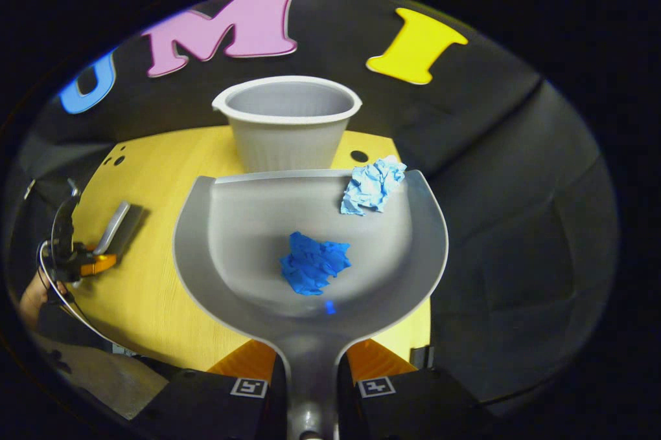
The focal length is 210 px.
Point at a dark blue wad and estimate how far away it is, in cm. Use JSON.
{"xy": [314, 263], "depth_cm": 15.6}
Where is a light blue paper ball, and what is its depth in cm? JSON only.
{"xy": [372, 186], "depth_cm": 16.9}
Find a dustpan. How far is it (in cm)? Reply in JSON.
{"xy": [255, 227], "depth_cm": 17.1}
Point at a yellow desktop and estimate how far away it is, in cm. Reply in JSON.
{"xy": [150, 285], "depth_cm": 30.5}
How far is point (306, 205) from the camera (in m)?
0.176
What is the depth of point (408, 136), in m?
0.519
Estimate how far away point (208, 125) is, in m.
0.486
